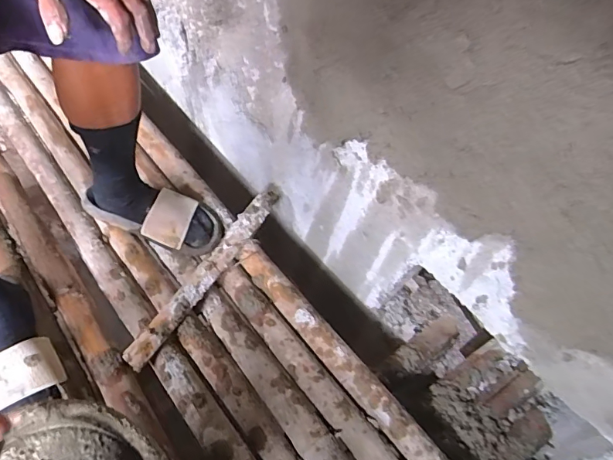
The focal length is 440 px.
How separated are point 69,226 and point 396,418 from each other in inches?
25.90

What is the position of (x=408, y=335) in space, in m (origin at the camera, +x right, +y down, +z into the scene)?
(0.188, 0.200, 0.833)

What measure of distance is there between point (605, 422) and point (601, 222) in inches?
10.75

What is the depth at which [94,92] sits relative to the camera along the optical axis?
56.0cm

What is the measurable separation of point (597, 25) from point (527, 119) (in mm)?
94

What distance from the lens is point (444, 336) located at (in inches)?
31.50

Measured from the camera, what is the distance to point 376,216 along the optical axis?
28.27 inches

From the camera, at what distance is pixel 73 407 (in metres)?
0.410

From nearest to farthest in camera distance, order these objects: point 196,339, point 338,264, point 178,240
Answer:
1. point 196,339
2. point 178,240
3. point 338,264

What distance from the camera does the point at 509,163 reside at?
1.614 ft

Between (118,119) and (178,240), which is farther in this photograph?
(178,240)

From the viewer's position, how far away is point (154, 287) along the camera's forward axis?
727 mm

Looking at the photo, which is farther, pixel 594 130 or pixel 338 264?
pixel 338 264

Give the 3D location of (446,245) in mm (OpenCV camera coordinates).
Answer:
(190, 24, 627)

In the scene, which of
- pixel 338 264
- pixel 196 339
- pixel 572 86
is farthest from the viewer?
pixel 338 264

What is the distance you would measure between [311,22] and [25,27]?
14.15 inches

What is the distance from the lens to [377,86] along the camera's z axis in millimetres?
591

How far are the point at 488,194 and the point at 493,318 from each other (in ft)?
0.607

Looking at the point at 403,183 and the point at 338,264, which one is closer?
the point at 403,183

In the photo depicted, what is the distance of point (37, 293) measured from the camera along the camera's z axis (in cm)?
68.5

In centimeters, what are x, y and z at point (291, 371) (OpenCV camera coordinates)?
(-2.6, 22.5, 68.0)

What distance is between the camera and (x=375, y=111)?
609 mm

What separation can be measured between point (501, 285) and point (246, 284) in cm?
39.1
